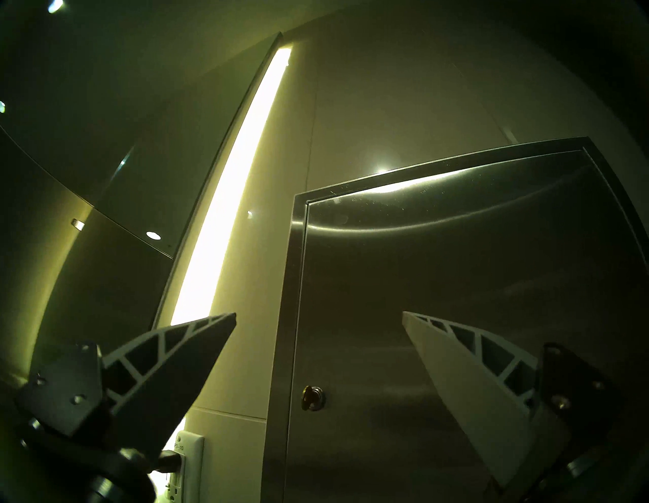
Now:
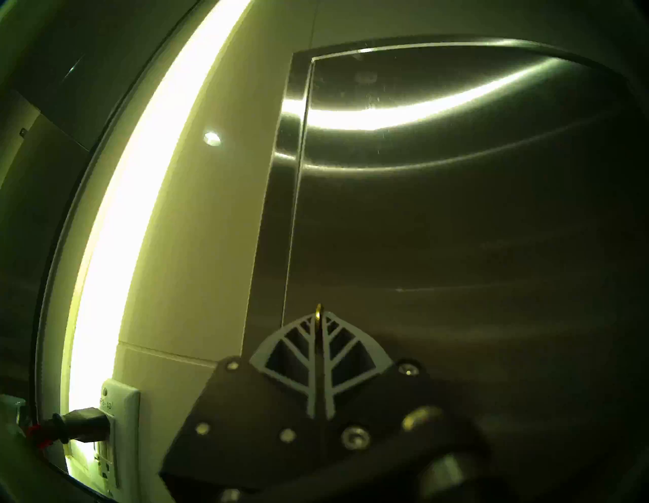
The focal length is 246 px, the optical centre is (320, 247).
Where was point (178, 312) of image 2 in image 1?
[229, 385]
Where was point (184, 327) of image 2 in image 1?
[233, 395]
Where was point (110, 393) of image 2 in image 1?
[182, 439]
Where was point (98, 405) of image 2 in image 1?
[173, 448]
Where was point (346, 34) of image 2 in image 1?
[331, 173]
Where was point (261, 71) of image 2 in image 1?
[274, 208]
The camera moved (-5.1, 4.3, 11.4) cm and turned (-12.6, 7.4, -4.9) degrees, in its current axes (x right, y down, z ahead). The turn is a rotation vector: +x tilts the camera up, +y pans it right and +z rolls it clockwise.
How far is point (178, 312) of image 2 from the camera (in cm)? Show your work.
Same point in image 1: (229, 385)
Lens distortion: too large to triangulate
Estimated depth ≈ 18.0 cm
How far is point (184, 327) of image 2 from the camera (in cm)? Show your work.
Same point in image 1: (233, 395)
Lens distortion: too large to triangulate
Estimated depth ≈ 17.4 cm
